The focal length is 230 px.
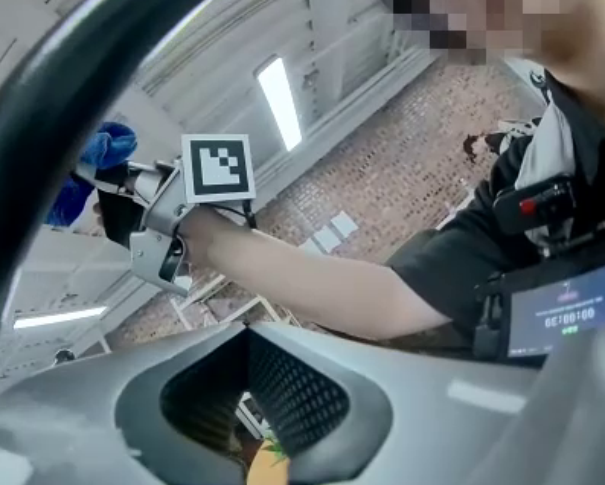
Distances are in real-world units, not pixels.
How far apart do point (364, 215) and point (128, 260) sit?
301.7 cm

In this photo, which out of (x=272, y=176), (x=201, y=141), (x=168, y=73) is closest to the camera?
(x=201, y=141)

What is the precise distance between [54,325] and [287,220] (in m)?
4.04

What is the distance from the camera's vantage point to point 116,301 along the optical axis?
2.92 m

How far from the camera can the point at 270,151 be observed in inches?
119.02

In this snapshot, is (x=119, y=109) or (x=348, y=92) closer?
(x=119, y=109)

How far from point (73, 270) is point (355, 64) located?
4143 millimetres

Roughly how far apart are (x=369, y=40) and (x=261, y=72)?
230.2 cm

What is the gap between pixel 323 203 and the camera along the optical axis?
10.013ft

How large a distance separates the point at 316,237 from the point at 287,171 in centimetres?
95.7

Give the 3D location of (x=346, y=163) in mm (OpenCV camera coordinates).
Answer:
(625, -1040, 3057)

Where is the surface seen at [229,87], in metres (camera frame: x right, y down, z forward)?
(-0.577, -1.341, 1.641)

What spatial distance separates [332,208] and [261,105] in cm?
156.0

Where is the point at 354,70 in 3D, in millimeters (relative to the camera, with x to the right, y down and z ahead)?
(827, -2276, 2689)

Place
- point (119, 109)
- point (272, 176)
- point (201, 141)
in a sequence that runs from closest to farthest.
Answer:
point (201, 141) → point (119, 109) → point (272, 176)

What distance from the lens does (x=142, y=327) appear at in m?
3.12

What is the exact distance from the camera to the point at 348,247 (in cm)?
300.3

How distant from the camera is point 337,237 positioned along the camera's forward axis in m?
3.02

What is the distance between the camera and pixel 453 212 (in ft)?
9.54

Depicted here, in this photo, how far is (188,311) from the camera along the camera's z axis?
2.71 meters

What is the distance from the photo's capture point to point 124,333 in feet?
10.28

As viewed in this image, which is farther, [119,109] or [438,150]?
[438,150]
